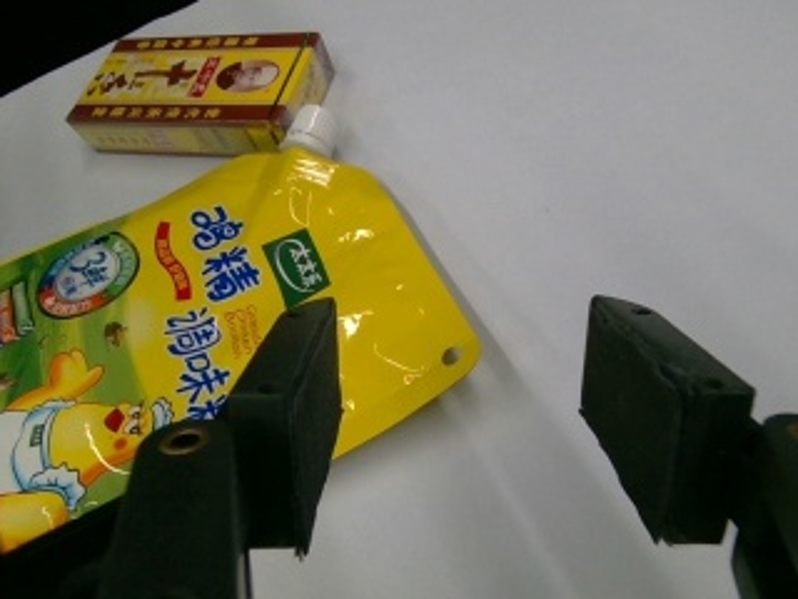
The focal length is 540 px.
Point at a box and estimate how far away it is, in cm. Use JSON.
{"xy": [200, 93], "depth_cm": 25.1}
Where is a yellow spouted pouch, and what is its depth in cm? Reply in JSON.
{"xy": [91, 343], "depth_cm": 19.9}
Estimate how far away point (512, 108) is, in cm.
23.7
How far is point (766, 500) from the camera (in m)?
0.06
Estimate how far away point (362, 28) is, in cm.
28.6
